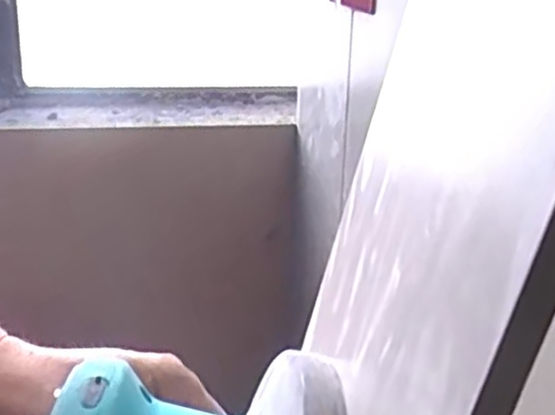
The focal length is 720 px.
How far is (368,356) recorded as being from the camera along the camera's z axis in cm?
21.6

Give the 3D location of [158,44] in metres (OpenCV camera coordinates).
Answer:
(-0.285, -0.390, 1.717)

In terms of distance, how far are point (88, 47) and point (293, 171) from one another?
119.8 centimetres

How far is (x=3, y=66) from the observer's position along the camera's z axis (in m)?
0.839

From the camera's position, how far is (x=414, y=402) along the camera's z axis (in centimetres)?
16.7

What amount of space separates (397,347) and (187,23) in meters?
1.609

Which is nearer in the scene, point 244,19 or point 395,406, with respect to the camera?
point 395,406

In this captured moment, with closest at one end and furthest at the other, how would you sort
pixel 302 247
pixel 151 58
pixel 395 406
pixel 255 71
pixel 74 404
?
pixel 395 406, pixel 74 404, pixel 302 247, pixel 255 71, pixel 151 58

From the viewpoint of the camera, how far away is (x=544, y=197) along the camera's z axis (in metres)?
0.129

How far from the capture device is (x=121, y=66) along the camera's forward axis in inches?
69.48

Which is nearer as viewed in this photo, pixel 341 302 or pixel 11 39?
pixel 341 302

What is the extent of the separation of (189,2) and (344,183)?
125.2 cm

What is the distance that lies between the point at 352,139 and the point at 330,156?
0.065 metres

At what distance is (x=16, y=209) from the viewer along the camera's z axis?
73.3cm

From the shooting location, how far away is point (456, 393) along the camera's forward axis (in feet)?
0.479

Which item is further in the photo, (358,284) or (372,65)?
(372,65)

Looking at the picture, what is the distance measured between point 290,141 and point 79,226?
0.236m

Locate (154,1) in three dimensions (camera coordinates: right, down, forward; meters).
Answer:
(-0.299, -0.502, 1.747)

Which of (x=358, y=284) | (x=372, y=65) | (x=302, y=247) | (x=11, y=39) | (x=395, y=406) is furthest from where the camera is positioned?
(x=11, y=39)

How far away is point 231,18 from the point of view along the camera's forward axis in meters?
1.654

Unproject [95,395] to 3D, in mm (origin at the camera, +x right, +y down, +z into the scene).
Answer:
(-57, 59, 225)

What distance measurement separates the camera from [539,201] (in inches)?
5.16

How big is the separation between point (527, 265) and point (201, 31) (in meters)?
1.623
